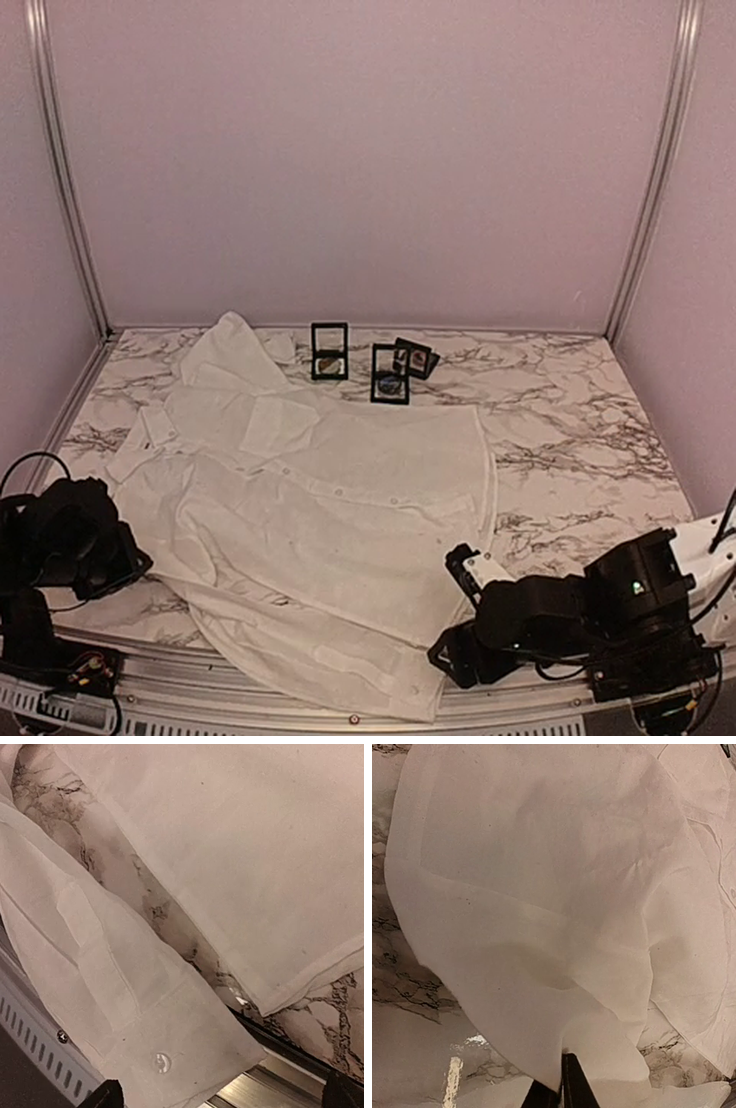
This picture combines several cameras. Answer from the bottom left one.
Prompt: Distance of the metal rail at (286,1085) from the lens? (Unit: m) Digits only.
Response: 0.144

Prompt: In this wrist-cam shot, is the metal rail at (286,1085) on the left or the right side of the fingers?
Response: right

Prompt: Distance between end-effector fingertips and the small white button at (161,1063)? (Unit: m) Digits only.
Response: 0.073

